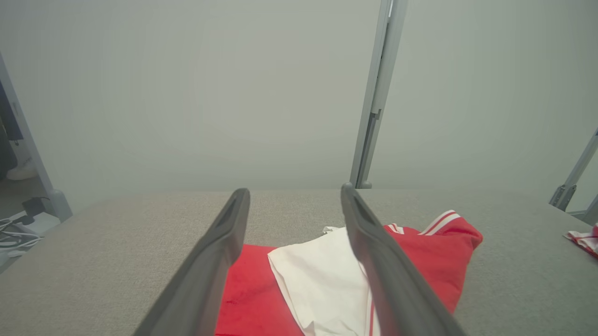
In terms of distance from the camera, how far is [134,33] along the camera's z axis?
552mm

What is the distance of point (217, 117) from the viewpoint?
2.221 ft

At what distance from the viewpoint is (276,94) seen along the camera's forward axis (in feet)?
2.204

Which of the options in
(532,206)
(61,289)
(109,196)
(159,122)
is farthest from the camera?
(109,196)

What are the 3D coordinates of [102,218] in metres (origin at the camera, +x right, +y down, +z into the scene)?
(-0.349, 0.070, 0.395)

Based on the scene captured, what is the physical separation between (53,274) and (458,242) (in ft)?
1.708

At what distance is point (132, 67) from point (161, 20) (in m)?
0.143

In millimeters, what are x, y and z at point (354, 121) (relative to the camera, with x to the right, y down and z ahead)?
(182, -187, 746)

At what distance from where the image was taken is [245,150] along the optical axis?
73.4 centimetres

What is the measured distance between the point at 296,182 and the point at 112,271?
23.11 inches

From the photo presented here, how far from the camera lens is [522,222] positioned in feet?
1.427

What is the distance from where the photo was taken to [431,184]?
2.912 feet

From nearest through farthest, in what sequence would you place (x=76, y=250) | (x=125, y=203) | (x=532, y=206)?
(x=76, y=250), (x=125, y=203), (x=532, y=206)

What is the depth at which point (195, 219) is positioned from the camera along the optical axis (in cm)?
39.3

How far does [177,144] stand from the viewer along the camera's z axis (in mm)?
695

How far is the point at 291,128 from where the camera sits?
2.373 feet

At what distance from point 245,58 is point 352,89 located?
1.064 feet

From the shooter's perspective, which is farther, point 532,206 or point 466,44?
point 466,44

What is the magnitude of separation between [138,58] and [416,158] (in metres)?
0.921

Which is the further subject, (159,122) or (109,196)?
(109,196)

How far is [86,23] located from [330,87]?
25.19 inches

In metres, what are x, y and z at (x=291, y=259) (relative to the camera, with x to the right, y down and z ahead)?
(-0.009, 0.100, 0.284)

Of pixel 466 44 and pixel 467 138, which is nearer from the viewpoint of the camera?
pixel 466 44
